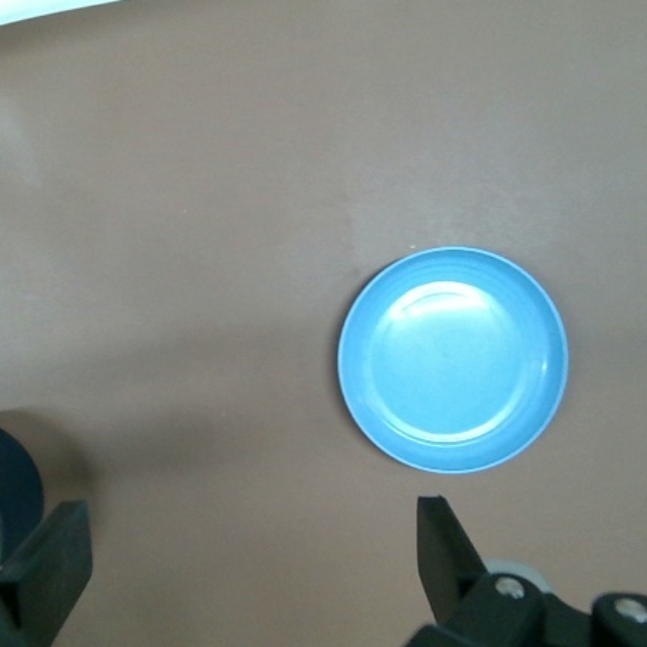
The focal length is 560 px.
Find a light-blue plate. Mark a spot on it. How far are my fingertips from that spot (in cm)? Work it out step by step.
Where the fingertips would meet: at (253, 507), depth ≈ 16.4 cm
Light-blue plate: at (454, 345), depth ≈ 49.7 cm
Ahead = object depth - fingertip depth = 49.7 - 16.4 = 33.3 cm
Right of the fingertips ≈ 15.7 cm
Down from the fingertips ≈ -2.4 cm
Distance = sqrt(ahead^2 + right^2 + down^2) = sqrt(33.3^2 + 15.7^2 + (-2.4)^2) = 36.9 cm
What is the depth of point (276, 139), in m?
0.504
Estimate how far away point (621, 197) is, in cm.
49.6
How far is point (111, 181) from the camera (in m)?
0.510
